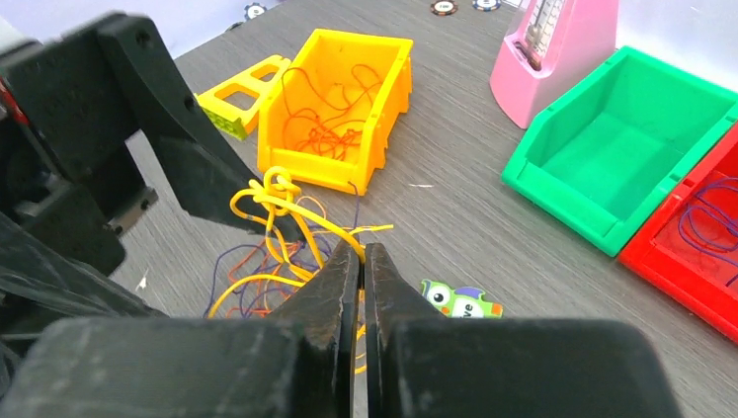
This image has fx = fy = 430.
Prompt: Guess how far the surface at [247, 139] is from the lens.
Response: 51.3 centimeters

Prompt: Kindly provide the distance between the surface at [247, 139] and the surface at [311, 177].
Response: 13.6 centimeters

Prompt: Need to know if the surface at [311, 177] is further from the camera than the surface at [86, 126].
Response: yes

Prompt: Quick one: depth of the surface at [75, 184]?
Response: 17.4 centimeters

Prompt: What's the spatial distance between the surface at [238, 17] and the surface at [15, 346]?
Response: 69.3 centimeters

Prompt: Which is closer: the surface at [668, 213], the surface at [238, 17]?
Response: the surface at [668, 213]

Prompt: What's the depth of the surface at [15, 346] in this frame?
Response: 15.7 centimeters

